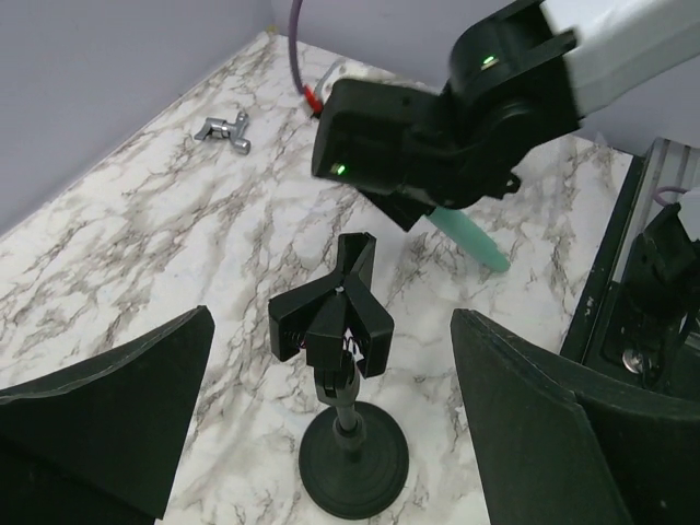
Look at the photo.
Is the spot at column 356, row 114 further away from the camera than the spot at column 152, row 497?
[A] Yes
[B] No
[A]
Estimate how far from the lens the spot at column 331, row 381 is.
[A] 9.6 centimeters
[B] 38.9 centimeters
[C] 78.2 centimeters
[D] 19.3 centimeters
[D]
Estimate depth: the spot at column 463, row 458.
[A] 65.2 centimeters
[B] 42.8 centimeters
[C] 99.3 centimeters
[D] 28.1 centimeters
[B]
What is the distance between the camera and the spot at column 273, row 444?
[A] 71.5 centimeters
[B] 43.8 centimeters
[B]
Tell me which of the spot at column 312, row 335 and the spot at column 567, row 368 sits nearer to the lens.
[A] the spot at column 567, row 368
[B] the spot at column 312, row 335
[A]
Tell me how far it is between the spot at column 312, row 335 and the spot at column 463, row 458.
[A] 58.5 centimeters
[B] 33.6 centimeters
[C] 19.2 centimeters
[B]
